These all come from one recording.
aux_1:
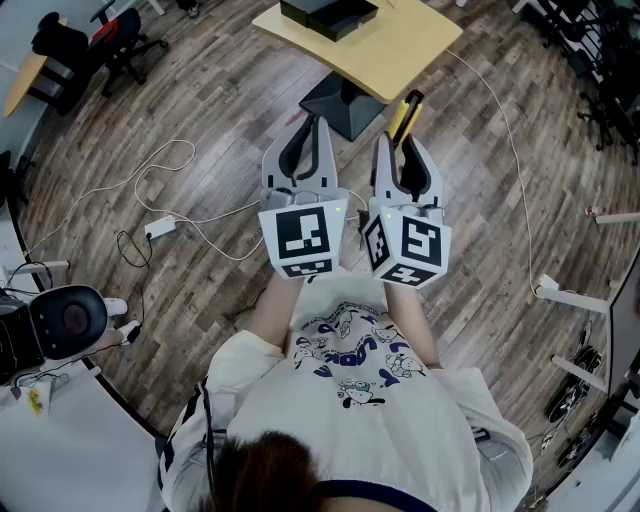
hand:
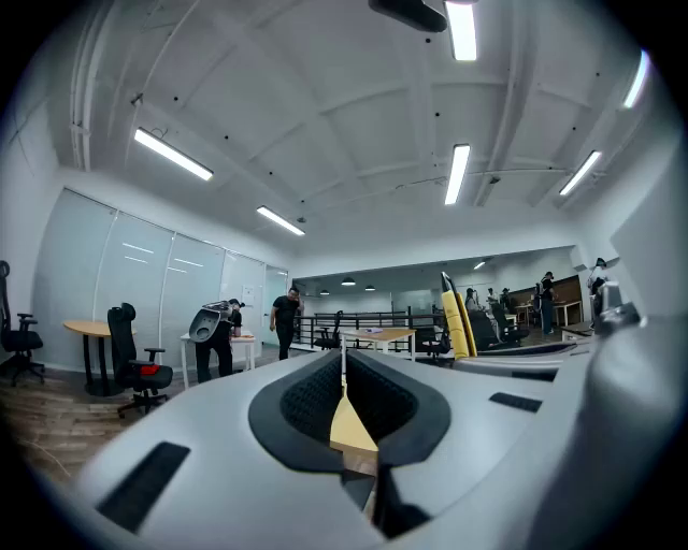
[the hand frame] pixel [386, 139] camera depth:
2.10 m
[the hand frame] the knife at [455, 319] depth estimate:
0.11 m
